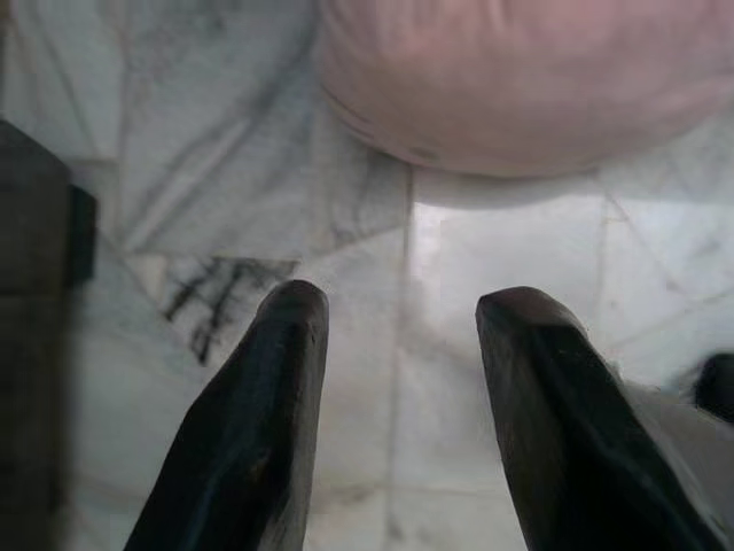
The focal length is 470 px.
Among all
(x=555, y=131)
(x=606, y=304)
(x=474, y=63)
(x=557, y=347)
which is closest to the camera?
(x=557, y=347)

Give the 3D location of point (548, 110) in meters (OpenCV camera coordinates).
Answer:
(0.149, -0.141, 0.390)

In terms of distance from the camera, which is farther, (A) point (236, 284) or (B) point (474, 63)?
(A) point (236, 284)

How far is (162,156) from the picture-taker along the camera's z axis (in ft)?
2.233

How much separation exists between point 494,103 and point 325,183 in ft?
1.040

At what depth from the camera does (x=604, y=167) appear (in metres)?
0.621

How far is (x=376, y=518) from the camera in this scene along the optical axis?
641mm

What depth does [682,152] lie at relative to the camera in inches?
24.24

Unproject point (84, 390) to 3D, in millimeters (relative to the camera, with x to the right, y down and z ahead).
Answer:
(-446, 176, 715)

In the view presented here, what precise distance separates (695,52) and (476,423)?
47.4cm

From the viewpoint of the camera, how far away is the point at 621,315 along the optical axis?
0.616 meters

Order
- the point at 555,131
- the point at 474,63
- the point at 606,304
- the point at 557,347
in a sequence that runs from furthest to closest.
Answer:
the point at 606,304
the point at 555,131
the point at 474,63
the point at 557,347

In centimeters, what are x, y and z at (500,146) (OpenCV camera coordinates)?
(12.7, -13.0, 45.8)

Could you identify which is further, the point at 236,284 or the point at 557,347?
the point at 236,284

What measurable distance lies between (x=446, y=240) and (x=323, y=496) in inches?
15.56

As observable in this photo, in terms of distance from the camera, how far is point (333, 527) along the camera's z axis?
647mm

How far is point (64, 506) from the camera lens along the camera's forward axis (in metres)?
0.774

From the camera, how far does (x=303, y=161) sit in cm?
65.7

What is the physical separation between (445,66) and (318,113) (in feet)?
1.098

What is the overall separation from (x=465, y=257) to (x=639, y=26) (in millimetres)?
345

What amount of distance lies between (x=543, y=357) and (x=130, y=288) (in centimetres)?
72.6

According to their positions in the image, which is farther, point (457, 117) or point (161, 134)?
point (161, 134)

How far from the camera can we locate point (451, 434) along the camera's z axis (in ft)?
2.072
